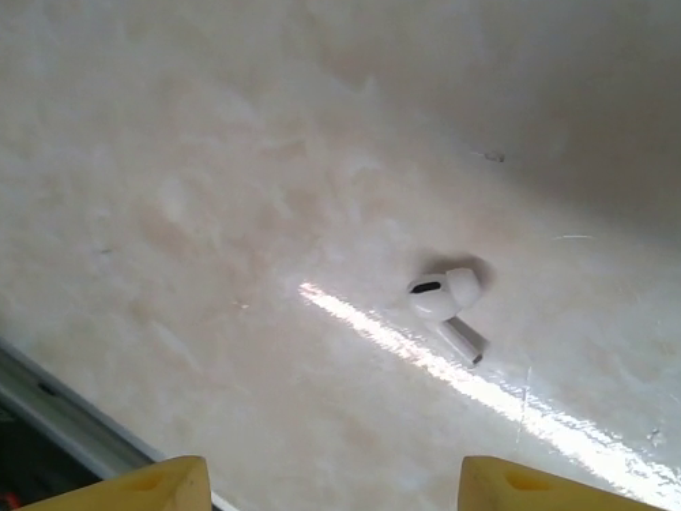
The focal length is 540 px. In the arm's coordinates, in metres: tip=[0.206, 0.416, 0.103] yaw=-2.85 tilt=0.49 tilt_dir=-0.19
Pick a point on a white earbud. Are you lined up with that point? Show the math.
White earbud: at (437, 295)
Going straight down, the gripper lands at: (450, 333)
Offset right in the image ≈ -0.002 m
Offset up in the image ≈ 0.015 m
Image right, in the arm's axes = (cos(yaw), sin(yaw)) = (cos(-2.85), sin(-2.85)) = (-0.958, -0.287)
Image up, in the arm's axes = (-sin(yaw), cos(yaw)) = (0.287, -0.958)
Move = offset right * image right + offset up * image up = -0.002 * (-0.958, -0.287) + 0.015 * (0.287, -0.958) = (0.006, -0.014) m
Target = tip + move = (0.206, 0.416) + (0.006, -0.014) = (0.212, 0.402) m
Distance to move = sqrt(0.006^2 + (-0.014)^2) = 0.015 m
Lined up (within 0.02 m)? 0.015 < 0.02, so yes
